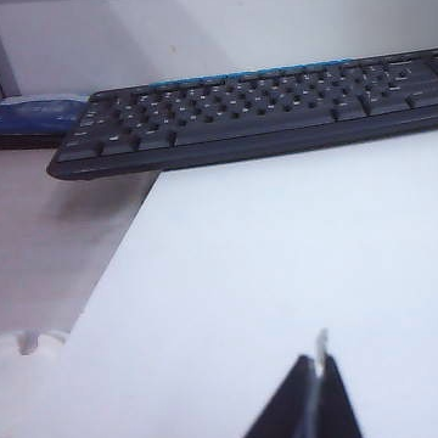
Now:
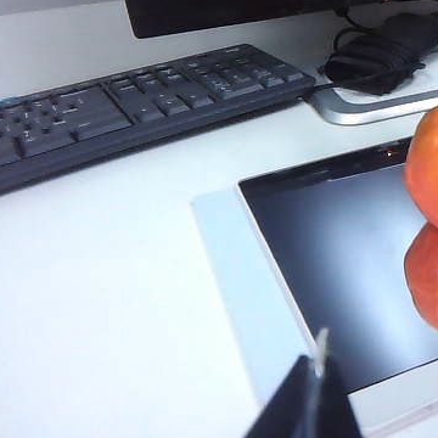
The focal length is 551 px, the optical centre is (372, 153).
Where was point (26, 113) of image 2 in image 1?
[364, 75]
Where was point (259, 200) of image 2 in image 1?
out of view
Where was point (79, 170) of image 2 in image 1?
[407, 135]
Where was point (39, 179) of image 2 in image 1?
[375, 136]
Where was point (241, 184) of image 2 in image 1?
out of view
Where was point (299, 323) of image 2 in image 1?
out of view
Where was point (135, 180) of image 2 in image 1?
out of view
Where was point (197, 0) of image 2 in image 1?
out of view
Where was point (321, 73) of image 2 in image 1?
out of view
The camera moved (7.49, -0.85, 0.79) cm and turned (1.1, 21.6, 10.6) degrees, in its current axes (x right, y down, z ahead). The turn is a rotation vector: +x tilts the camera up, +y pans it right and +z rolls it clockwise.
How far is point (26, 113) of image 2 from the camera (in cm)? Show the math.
Match in image 1: (364, 75)
Lens distortion: small
With the camera's turn undone = (364, 75) rotated by (-1.1, -21.6, -10.6) degrees = (131, 103)
Parallax in x = 131 − 26 = 105 px
Pixels from centre = 131 − 372 = -241 px
Depth = (focal length × move right − pixels from centre × move ahead) ÷ parallax = (551 × 7.49 − (-241) × 0.79) ÷ 105 = (4126.99 − (-190.39)) ÷ 105 = 4317.38 ÷ 105 = 41.1 cm
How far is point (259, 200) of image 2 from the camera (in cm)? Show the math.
Match in image 1: out of view, so can't triangulate
Depth ≈ 34.4 cm
